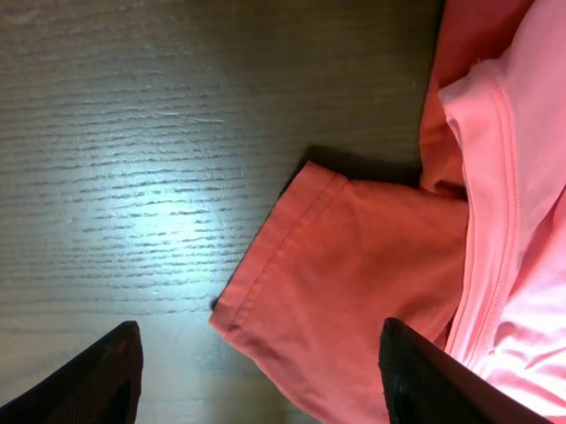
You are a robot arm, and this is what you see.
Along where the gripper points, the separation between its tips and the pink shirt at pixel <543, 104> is 83 millimetres.
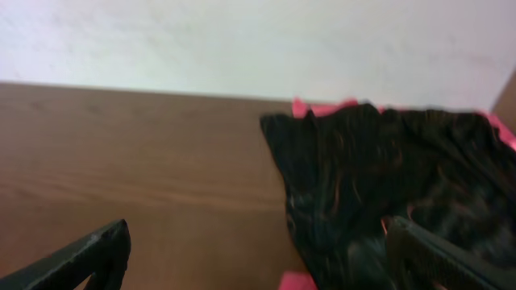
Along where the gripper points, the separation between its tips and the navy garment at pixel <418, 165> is 275 millimetres.
